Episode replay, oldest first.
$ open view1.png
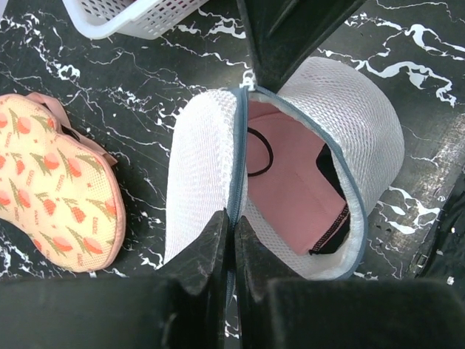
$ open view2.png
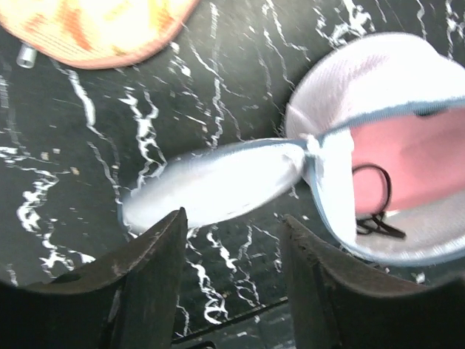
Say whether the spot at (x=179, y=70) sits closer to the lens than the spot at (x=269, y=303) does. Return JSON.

{"estimate": true}

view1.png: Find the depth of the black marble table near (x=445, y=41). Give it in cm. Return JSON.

{"estimate_cm": 32.5}

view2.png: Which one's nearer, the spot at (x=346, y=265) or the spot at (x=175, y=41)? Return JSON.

{"estimate": "spot at (x=346, y=265)"}

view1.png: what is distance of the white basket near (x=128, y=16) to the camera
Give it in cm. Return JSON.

{"estimate_cm": 32.5}

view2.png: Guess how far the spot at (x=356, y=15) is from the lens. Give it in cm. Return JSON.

{"estimate_cm": 29.0}

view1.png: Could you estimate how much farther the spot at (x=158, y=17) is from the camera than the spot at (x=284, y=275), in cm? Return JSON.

{"estimate_cm": 29.4}

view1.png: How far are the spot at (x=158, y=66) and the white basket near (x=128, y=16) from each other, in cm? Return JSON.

{"estimate_cm": 10.9}

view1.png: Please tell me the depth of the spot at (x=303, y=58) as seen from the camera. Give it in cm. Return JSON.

{"estimate_cm": 17.0}

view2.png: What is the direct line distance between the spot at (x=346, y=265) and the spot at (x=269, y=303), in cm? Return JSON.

{"estimate_cm": 33.3}

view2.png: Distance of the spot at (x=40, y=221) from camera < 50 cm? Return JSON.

{"estimate": true}

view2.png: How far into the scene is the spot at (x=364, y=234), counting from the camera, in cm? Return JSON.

{"estimate_cm": 25.5}

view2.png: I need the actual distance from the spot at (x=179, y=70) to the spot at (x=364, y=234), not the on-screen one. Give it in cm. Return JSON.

{"estimate_cm": 20.9}

